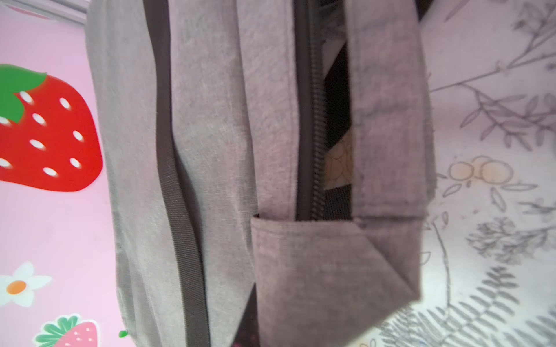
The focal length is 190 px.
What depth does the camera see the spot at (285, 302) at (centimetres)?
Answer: 6.2 centimetres
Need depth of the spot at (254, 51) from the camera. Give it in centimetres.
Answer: 7.0 centimetres
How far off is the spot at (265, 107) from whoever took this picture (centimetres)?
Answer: 7.0 centimetres
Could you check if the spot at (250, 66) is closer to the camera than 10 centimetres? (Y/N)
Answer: Y
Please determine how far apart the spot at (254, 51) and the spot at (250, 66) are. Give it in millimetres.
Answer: 5 millimetres
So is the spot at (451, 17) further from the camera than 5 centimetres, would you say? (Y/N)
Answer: Y
